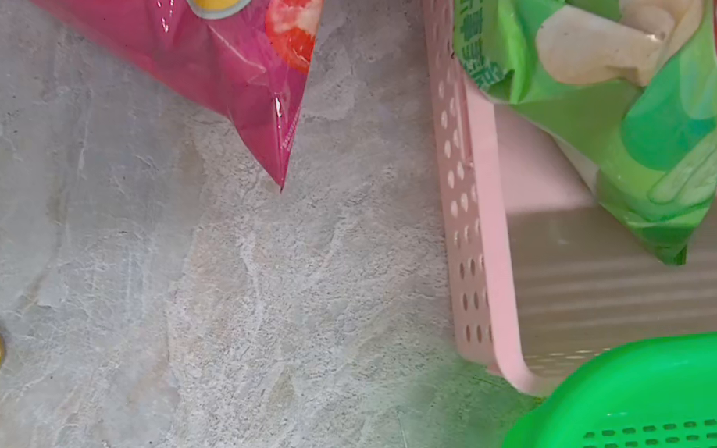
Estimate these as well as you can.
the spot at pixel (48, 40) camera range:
0.271 metres
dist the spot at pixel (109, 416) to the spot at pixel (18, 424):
0.045 metres
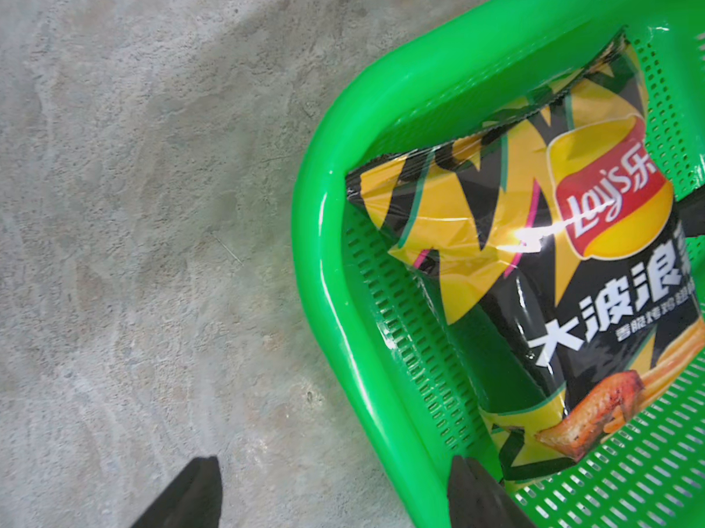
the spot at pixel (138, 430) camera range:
0.200 metres
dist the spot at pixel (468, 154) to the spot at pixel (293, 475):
0.190 metres
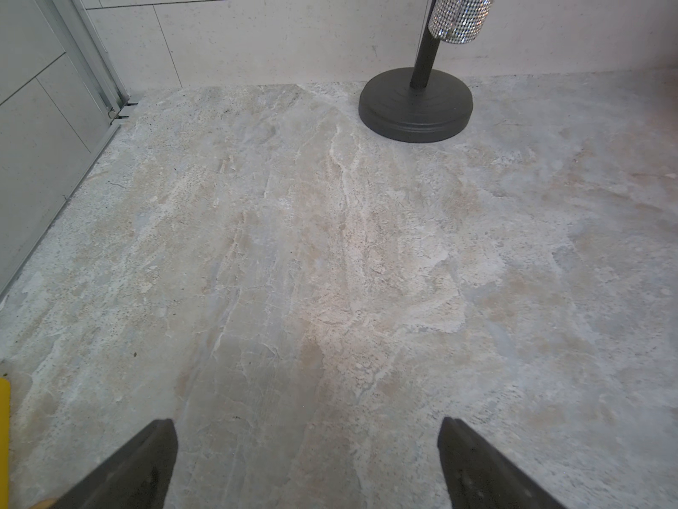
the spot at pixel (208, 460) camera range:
0.130 metres
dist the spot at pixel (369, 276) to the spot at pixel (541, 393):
0.106 metres
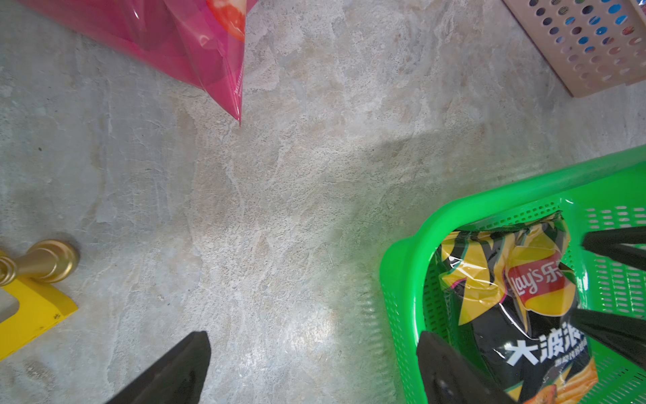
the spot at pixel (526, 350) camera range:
0.169 metres
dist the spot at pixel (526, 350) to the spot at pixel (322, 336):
0.162 metres
